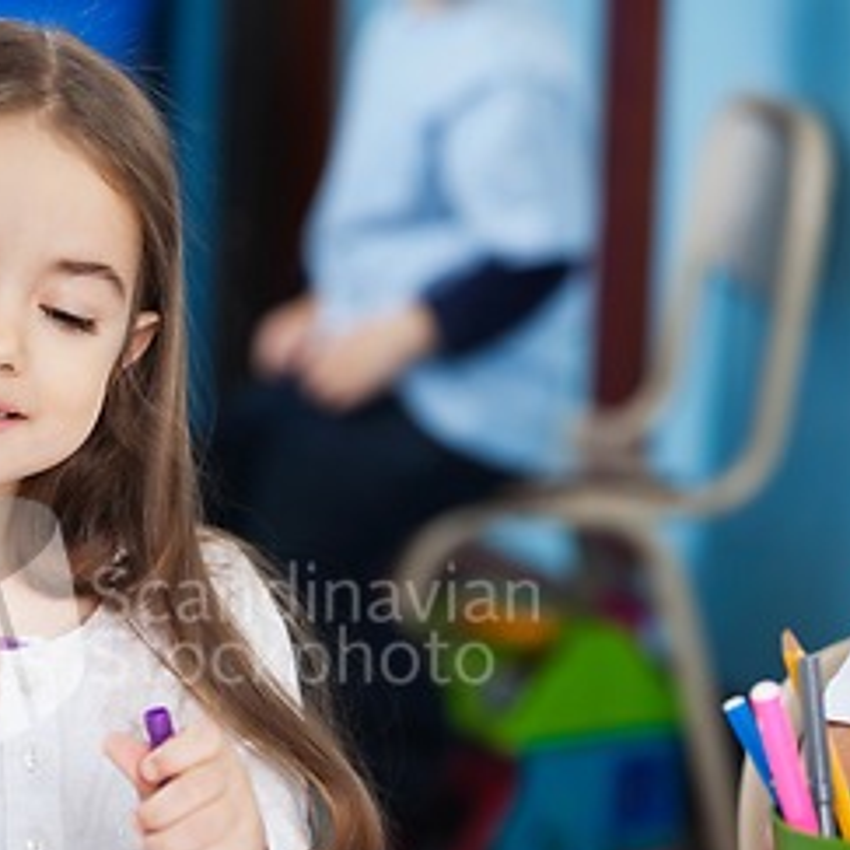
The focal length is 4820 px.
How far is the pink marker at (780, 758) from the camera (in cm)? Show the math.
Edges: (766, 681), (805, 834)
True size across the line of sight ≈ 5.1 cm
Apparent size = √((805 - 766)² + (834 - 681)²) = 158 px
Depth = focal length · true size / apparent size = 4820 · 5.1 / 158 = 155.6 cm
